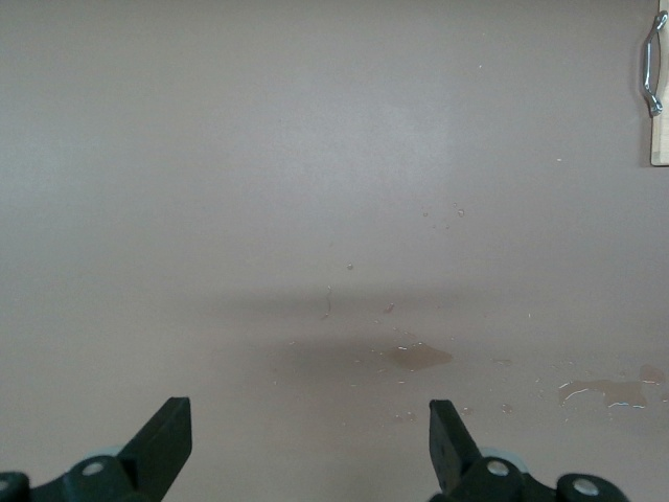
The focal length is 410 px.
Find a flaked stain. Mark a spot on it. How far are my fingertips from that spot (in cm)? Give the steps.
Where the fingertips would meet: at (312, 408), depth: about 16.4 cm
Flaked stain: at (416, 356), depth: about 54.0 cm
Ahead = object depth - fingertip depth = 54.0 - 16.4 = 37.6 cm
Right of the fingertips: about 11.5 cm
Down from the fingertips: about 7.2 cm
Total distance = sqrt(ahead^2 + right^2 + down^2) = sqrt(37.6^2 + 11.5^2 + 7.2^2) = 40.0 cm
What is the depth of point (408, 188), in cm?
51.6
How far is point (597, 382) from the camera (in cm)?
53.3
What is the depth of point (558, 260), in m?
0.518
